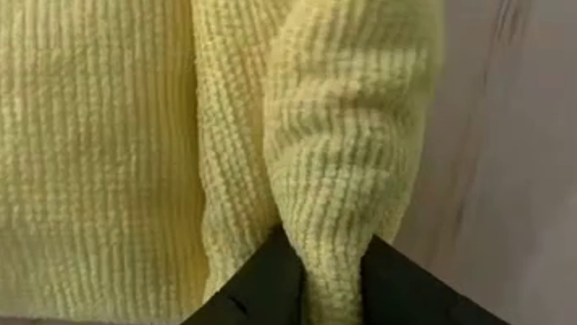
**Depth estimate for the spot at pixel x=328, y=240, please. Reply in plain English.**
The distance from the camera to the spot at pixel x=328, y=240 is 8.5 cm.

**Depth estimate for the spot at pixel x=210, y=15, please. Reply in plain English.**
The distance from the camera to the spot at pixel x=210, y=15 is 9.6 cm.

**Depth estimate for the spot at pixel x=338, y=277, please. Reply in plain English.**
The distance from the camera to the spot at pixel x=338, y=277 is 8.5 cm.

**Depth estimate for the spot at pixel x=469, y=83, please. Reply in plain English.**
The distance from the camera to the spot at pixel x=469, y=83 is 10.3 cm.

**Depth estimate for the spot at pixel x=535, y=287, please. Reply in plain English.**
The distance from the camera to the spot at pixel x=535, y=287 is 10.7 cm.

